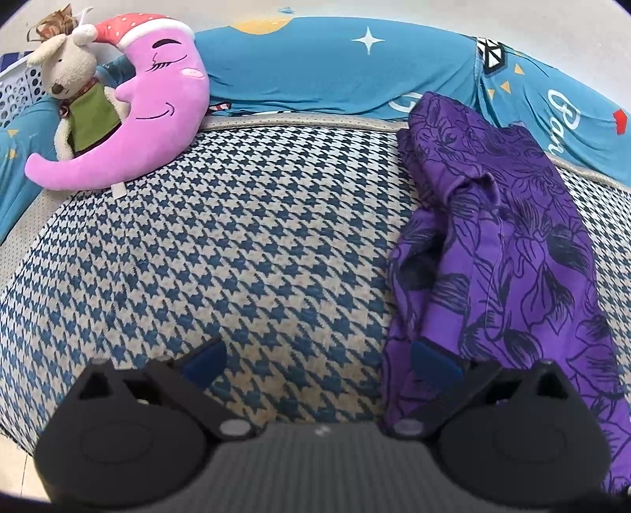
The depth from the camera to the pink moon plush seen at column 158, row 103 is 11.8in.
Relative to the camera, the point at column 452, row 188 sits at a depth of 8.7in.
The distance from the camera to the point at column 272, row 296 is 8.9in.
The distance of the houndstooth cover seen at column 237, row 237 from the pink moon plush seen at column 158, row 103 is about 9.4in.
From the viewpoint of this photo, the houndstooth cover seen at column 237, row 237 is 10.6in away.
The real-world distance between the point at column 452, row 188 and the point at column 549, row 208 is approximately 5.0in.
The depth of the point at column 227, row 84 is 16.1in.
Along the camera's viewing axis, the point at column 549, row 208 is 9.1in out.
